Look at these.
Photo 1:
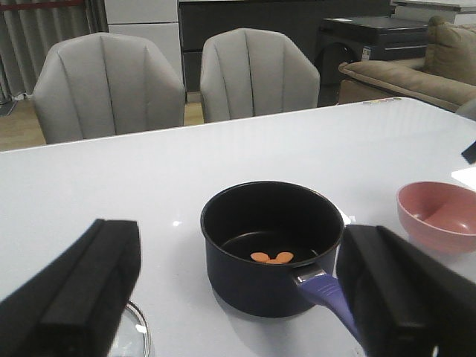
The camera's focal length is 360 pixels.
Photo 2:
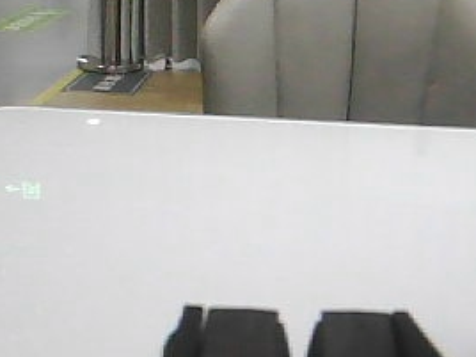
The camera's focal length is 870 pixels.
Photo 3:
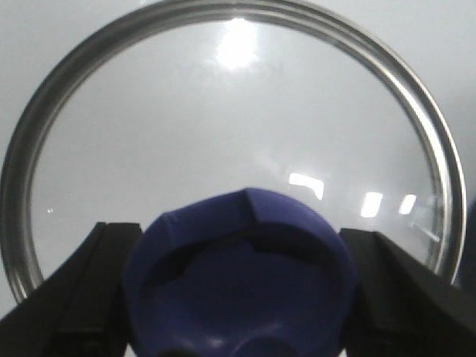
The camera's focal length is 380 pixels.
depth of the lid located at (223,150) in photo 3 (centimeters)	26.5
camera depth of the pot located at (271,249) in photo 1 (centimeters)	50.4
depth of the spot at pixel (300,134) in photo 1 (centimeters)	88.9
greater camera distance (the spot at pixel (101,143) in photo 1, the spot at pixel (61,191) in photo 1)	spot at pixel (101,143) in photo 1
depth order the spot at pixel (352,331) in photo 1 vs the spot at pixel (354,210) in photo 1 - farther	spot at pixel (354,210) in photo 1
